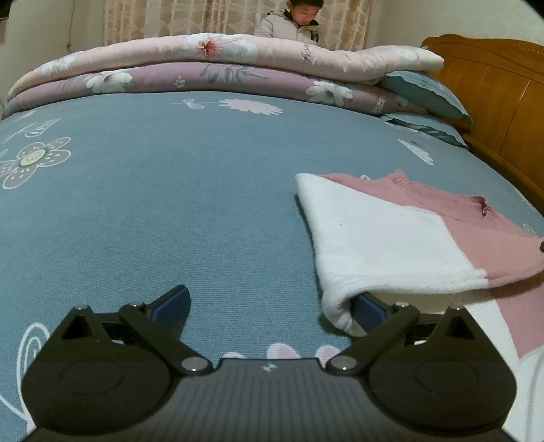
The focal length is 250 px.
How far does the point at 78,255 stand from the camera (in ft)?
0.482

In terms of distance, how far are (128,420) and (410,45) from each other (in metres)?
2.192

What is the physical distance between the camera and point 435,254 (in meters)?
0.181

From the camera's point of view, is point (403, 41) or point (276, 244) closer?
point (276, 244)

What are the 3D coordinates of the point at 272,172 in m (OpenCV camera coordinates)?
(0.003, -0.064, 0.281)

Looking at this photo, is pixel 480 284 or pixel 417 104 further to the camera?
pixel 417 104

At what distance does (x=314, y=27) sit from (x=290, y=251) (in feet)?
5.066

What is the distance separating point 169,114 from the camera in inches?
17.17

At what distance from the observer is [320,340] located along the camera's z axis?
0.438 ft

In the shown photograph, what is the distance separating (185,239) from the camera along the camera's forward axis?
7.07 inches

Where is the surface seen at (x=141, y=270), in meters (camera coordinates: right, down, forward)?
(-0.084, 0.027, 0.151)

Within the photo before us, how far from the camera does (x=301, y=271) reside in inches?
6.84

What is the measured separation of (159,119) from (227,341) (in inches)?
16.64

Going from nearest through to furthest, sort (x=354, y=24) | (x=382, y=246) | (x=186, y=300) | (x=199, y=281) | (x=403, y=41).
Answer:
(x=186, y=300) < (x=199, y=281) < (x=382, y=246) < (x=403, y=41) < (x=354, y=24)

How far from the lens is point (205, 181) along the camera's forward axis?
247 mm

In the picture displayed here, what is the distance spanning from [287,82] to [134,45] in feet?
1.861

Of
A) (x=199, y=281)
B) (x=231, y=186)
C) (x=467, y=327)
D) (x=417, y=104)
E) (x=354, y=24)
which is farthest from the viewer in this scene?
(x=354, y=24)

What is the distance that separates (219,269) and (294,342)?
68mm

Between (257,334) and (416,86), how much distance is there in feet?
3.111

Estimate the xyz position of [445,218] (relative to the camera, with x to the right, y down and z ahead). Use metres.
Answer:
(0.209, -0.013, 0.248)

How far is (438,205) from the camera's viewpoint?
0.281 meters

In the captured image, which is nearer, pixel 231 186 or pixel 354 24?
pixel 231 186

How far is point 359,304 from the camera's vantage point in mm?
123
